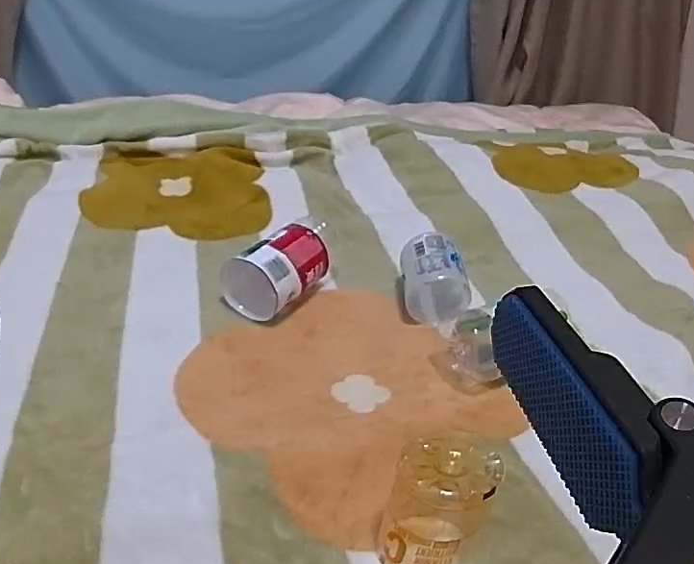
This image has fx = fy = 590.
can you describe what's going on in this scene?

several clear plastic containers that look like bottles are lying on a striped blanket with big flowers on it. part of a gripper with a blue textured pad reaches in from the right. a blue cloth and brownish curtains hang in the background.

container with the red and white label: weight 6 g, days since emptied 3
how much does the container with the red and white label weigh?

It weighs 6 g.

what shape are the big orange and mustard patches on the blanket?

rounded flower shapes

Q: distance between the point at (665, 284) and the flowered blanket at pixel (75, 491)?

24.8 inches

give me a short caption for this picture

A gripper reaches over plastic bottles scattered on a striped, flowery blanket.

